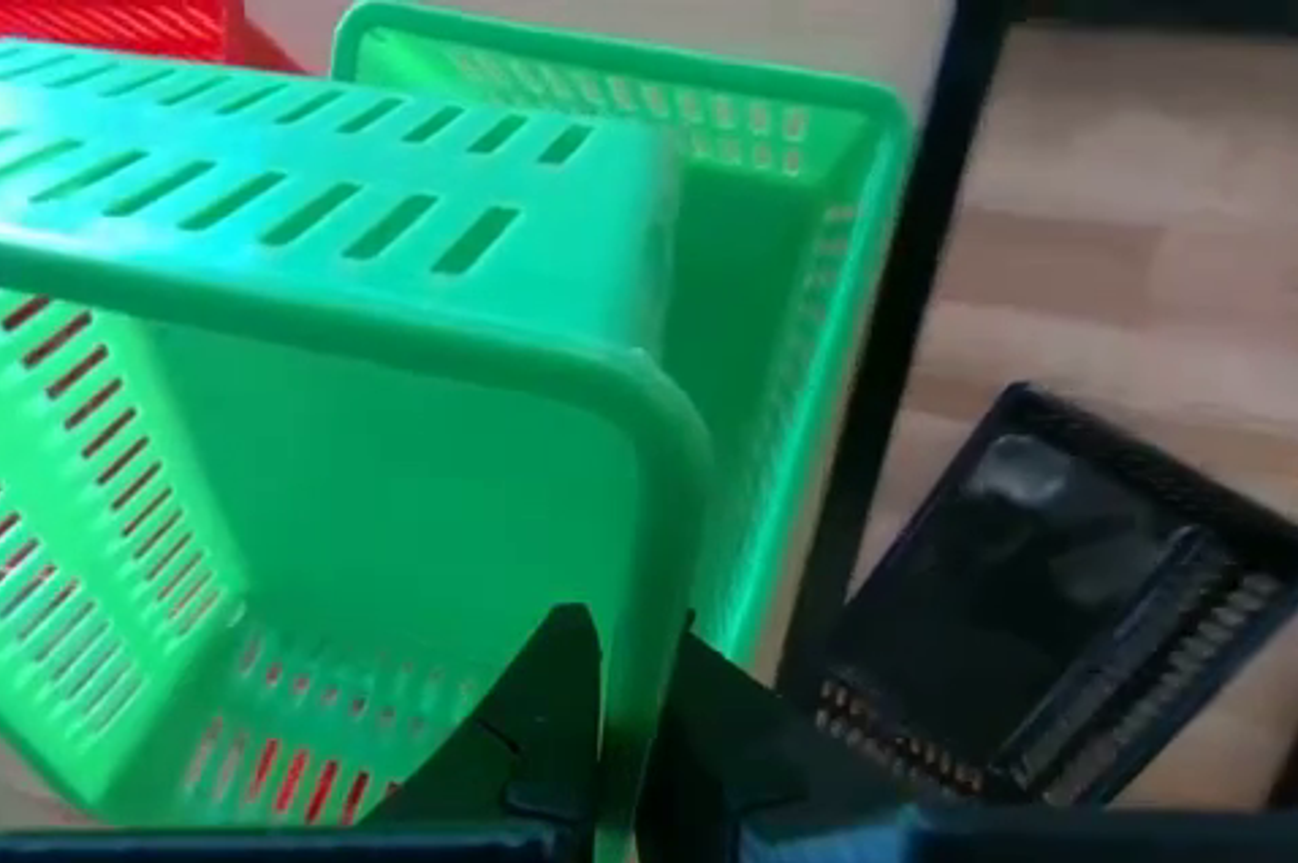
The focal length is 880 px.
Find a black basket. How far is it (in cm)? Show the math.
Position in the image: (1049, 611)
Edge pixels: (945, 786), (1180, 464)
Size in the image = sqrt((1180 - 945)**2 + (786 - 464)**2) = 399 px
Physical size ~ 15.5 cm
Distance from the camera = focal length * physical size / size in the image = 880 * 15.5 / 399 = 34.2 cm
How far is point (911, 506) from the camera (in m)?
0.361
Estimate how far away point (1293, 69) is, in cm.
29.3
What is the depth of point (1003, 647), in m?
0.359
